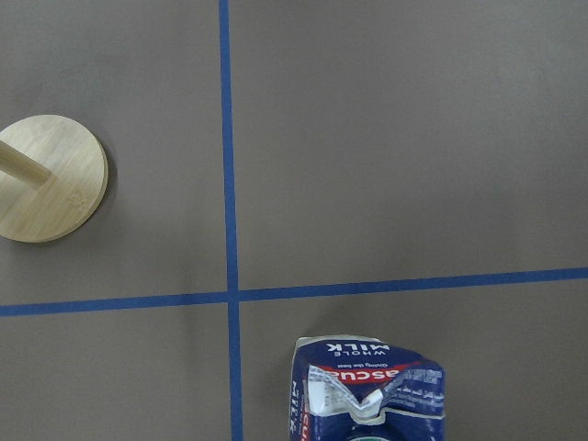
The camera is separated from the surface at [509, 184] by 41.3 centimeters.
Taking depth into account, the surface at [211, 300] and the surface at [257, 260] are 5.6 centimeters apart.
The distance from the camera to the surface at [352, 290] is 39.4 centimeters.
